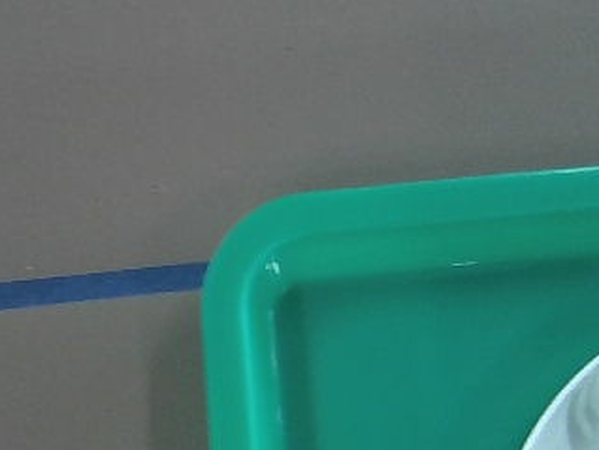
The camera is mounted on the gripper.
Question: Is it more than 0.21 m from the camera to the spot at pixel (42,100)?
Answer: yes

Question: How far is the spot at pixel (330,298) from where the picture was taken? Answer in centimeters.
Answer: 29.9 cm

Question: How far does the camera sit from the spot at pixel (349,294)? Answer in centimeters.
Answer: 30.0 cm

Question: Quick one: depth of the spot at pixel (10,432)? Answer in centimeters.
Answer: 29.4 cm

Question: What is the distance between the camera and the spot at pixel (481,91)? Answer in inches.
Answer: 13.0 in

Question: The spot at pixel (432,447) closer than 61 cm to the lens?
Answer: yes

